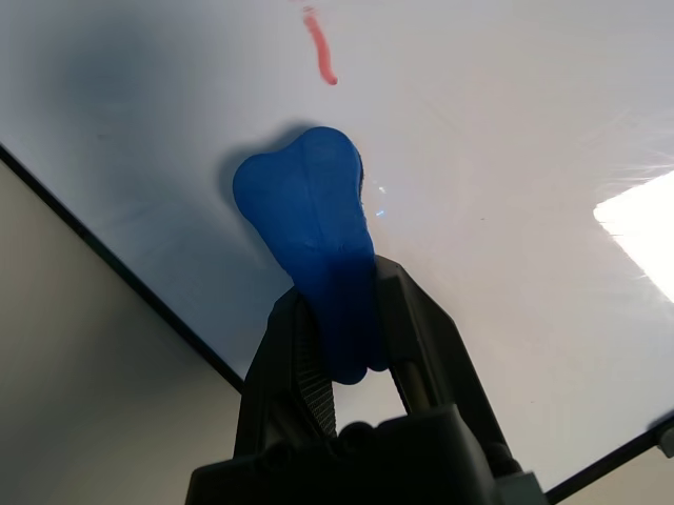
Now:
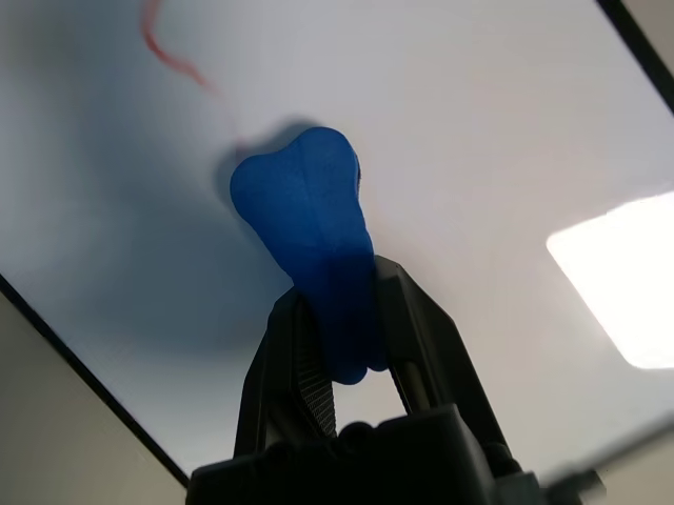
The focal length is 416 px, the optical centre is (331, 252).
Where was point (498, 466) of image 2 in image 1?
on the gripper
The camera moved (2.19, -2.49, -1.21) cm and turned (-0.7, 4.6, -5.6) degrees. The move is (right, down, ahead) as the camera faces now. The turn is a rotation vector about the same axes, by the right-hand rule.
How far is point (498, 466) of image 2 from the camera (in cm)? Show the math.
In image 1: it moves with the camera, so can't triangulate
Depth ≈ 6.7 cm
